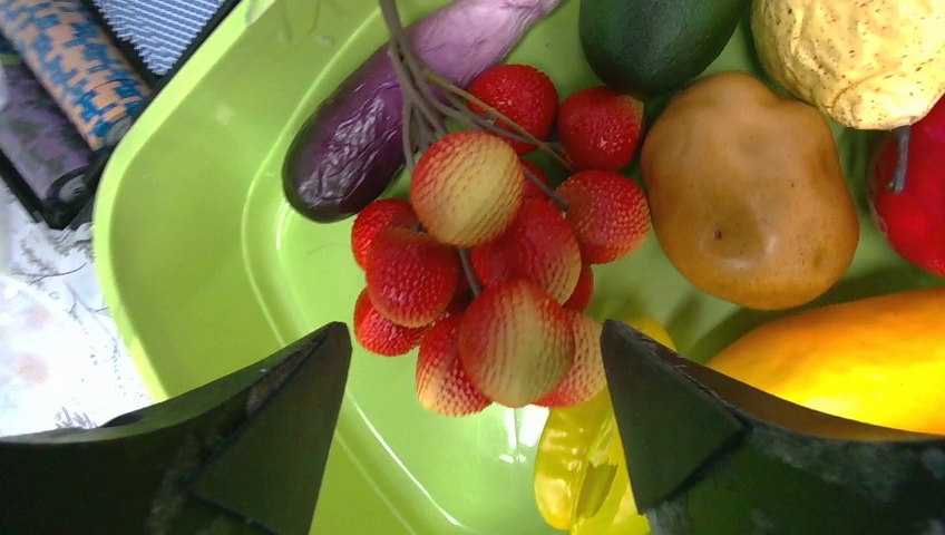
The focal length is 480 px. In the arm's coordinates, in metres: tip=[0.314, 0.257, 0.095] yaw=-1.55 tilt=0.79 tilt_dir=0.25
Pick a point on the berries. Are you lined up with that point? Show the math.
Berries: pixel (502, 256)
Spot straight below the gripper: (474, 332)
Gap right in the picture ≈ 0.005 m
Gap up in the picture ≈ 0.022 m
Picture right, in the arm's axes = (cos(yaw), sin(yaw)) = (cos(-1.55), sin(-1.55)) = (0.021, -1.000)
Picture up, in the arm's axes = (-sin(yaw), cos(yaw)) = (1.000, 0.021)
Move = gap right × picture right + gap up × picture up = 0.005 × (0.021, -1.000) + 0.022 × (1.000, 0.021) = (0.022, -0.005) m
Goal = tip + move = (0.314, 0.257) + (0.022, -0.005) = (0.336, 0.252) m
Distance to move = √(0.022² + (-0.005)²) = 0.023 m
Lined up (within 0.02 m)? 0.023 ≥ 0.02, so no
